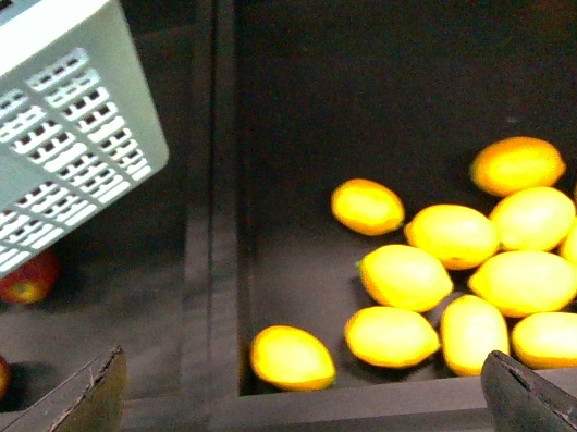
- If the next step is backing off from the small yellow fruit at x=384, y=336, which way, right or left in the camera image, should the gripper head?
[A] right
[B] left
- [B]
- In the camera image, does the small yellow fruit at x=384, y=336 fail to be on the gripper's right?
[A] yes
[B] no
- [B]
